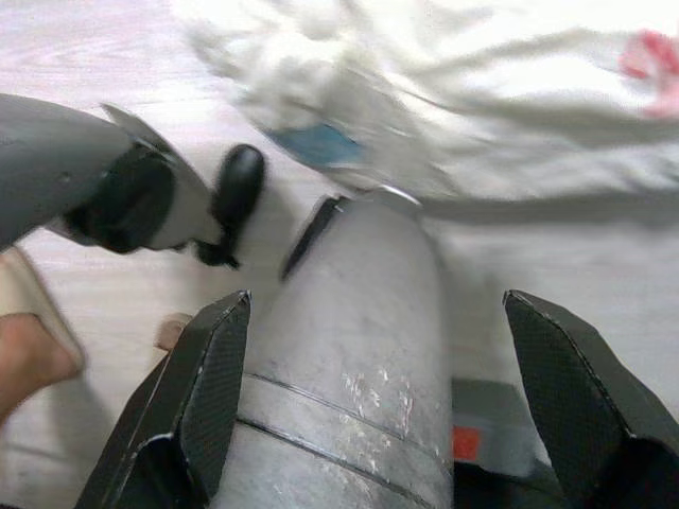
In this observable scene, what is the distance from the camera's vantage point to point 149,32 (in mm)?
585

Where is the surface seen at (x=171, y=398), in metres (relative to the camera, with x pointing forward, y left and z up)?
(0.071, 0.028, -0.025)

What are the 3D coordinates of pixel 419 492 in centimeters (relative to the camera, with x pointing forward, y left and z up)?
(10.9, -2.0, -6.2)

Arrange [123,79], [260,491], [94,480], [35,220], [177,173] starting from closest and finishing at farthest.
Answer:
[94,480], [260,491], [35,220], [177,173], [123,79]

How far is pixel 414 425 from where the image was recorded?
12.3 centimetres

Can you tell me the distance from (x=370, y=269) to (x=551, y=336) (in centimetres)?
9.1

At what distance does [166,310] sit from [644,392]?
0.77 m

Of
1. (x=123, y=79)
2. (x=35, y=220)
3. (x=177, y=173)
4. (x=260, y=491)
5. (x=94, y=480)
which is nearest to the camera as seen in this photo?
(x=94, y=480)

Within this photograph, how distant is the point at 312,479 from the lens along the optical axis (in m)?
0.10

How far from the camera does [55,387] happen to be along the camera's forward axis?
845mm

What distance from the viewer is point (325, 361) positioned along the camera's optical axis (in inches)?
5.01

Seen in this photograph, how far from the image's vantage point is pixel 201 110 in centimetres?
61.3

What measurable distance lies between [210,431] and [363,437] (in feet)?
0.16

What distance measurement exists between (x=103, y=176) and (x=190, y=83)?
39.1 cm

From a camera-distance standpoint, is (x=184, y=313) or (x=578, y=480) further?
(x=184, y=313)

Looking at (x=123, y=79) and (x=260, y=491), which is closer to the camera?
(x=260, y=491)

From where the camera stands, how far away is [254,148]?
585 mm

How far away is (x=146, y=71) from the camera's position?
598 mm

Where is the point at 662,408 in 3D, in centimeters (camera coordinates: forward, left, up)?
(6.9, -5.2, -2.6)

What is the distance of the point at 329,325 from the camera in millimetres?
139

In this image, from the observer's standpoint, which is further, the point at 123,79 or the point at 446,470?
the point at 123,79

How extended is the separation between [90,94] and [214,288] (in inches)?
13.29

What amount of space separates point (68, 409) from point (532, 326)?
39.36 inches
